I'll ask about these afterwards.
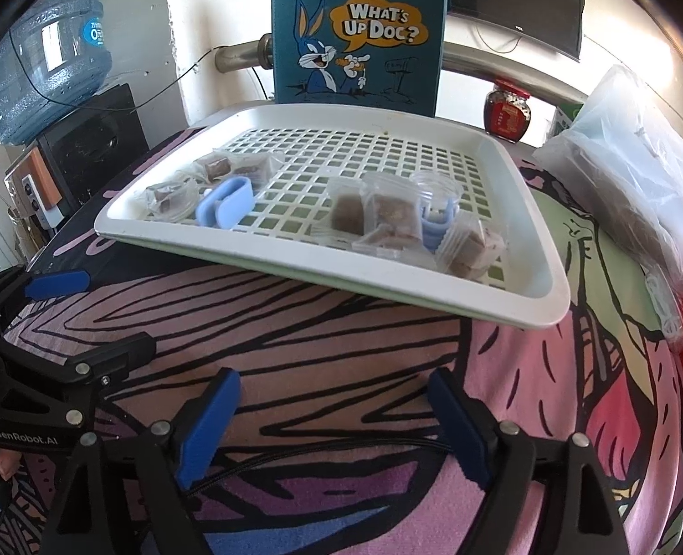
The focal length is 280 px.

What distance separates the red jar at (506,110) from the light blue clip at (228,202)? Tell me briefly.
About 17.1 in apart.

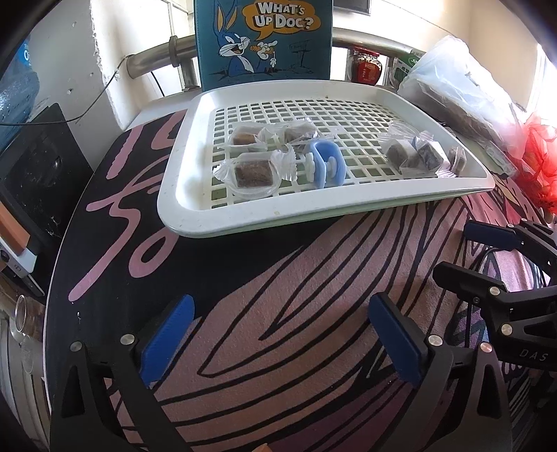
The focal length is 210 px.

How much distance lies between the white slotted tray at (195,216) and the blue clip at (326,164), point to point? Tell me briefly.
The distance is about 3.7 in.

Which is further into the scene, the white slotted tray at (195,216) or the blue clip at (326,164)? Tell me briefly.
The blue clip is the farther one.

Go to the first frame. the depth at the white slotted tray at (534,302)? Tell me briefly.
Around 4.0 in.

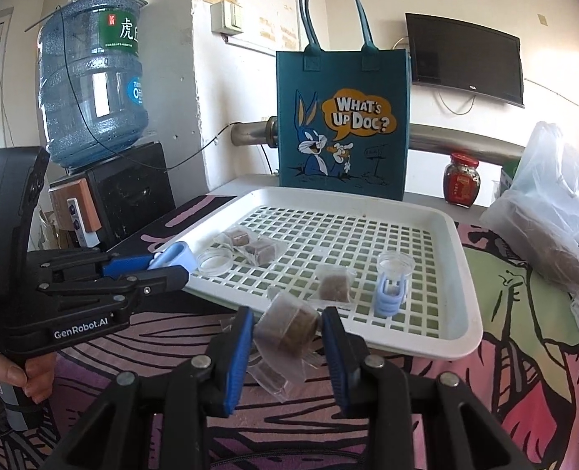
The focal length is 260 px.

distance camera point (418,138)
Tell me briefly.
I'd estimate 18.5 in.

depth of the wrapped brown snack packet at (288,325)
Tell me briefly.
It's about 4.6 in away.

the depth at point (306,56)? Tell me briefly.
Around 16.0 in.

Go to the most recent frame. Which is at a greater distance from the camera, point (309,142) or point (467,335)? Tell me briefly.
Point (309,142) sits farther back.

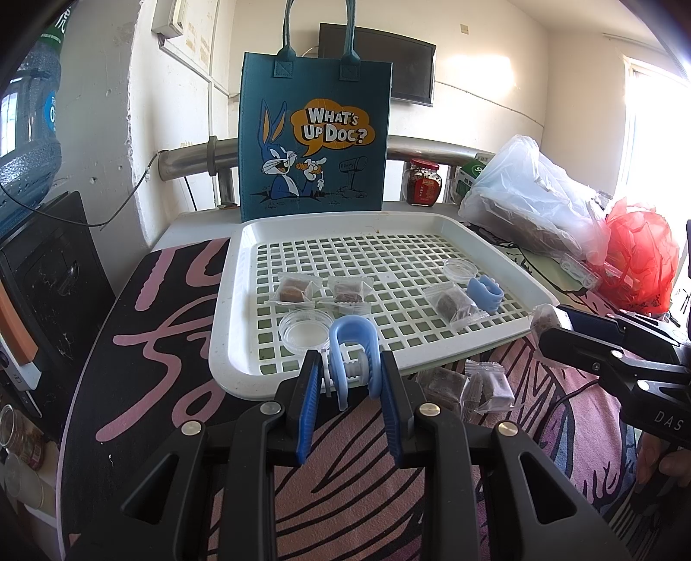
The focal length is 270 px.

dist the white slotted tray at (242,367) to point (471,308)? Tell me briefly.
That's roughly 7.3 in.

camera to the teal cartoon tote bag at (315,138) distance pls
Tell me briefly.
I'd say 15.4 in.

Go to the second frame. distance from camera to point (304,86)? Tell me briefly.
About 10.1 in.

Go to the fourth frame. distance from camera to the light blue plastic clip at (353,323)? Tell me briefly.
About 4.9 in.

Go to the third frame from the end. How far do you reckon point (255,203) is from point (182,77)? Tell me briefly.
Approximately 18.9 in.

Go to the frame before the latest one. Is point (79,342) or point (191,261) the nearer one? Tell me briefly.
Point (79,342), it seems.

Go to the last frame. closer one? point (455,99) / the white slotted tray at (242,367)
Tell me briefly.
Pretty sure it's the white slotted tray at (242,367).

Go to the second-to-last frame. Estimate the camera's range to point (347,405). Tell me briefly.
Close to 2.5 in.

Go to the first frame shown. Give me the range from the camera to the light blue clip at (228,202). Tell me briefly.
It's 6.1 in away.

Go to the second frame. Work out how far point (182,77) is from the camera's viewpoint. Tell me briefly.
Close to 14.2 in.

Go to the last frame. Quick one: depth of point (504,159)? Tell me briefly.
Around 15.3 in.

